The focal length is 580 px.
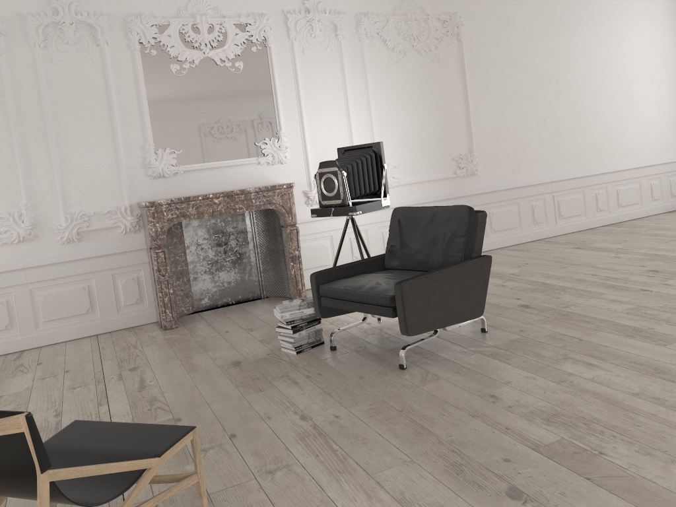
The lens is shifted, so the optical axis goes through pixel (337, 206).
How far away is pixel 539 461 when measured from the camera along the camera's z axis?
8.22 ft

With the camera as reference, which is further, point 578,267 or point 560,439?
point 578,267

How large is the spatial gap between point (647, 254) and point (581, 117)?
2738mm

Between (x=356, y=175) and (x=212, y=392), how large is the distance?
2128 millimetres

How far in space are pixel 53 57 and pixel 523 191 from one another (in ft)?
19.2

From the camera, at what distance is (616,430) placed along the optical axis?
2685 mm

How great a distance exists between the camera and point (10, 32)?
5.41 metres

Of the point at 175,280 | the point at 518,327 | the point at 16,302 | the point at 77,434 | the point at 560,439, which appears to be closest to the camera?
the point at 77,434

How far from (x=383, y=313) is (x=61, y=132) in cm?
374

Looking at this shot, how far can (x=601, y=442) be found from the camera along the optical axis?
2.59m

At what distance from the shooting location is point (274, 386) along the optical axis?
3.77m

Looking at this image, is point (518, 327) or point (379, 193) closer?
point (518, 327)

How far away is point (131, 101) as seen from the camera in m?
5.86

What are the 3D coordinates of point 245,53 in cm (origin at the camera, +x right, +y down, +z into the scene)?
(-101, -166, 633)

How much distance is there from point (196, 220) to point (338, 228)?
1.62m

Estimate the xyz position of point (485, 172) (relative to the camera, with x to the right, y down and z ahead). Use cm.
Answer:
(194, -45, 767)

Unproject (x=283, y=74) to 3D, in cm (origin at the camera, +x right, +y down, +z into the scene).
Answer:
(-61, -148, 651)

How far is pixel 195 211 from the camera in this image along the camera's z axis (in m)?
5.67

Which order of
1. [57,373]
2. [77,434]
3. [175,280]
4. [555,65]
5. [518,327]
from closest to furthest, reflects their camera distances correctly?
[77,434] → [518,327] → [57,373] → [175,280] → [555,65]

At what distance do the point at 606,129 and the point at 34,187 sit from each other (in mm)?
7515

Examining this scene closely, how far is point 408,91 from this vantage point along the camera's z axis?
7176mm

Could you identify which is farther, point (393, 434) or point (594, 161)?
point (594, 161)

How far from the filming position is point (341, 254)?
682 cm
